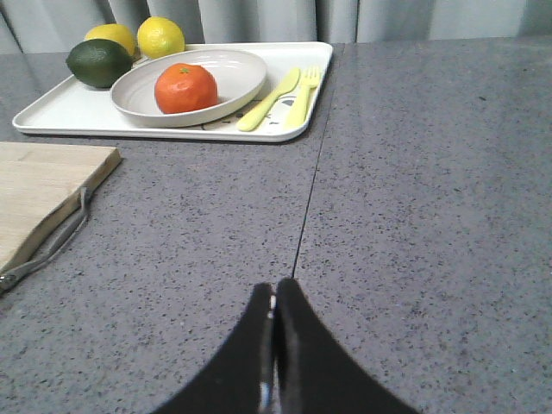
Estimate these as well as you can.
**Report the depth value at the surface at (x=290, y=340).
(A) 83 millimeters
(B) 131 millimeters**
A

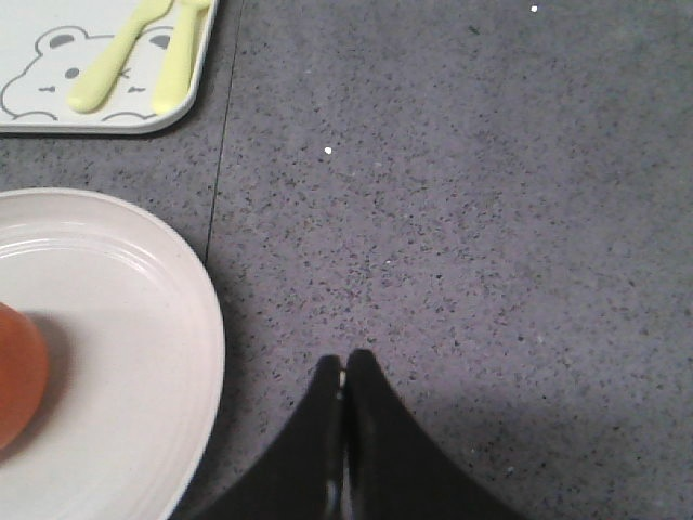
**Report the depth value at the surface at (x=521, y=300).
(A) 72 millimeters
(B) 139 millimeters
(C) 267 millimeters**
C

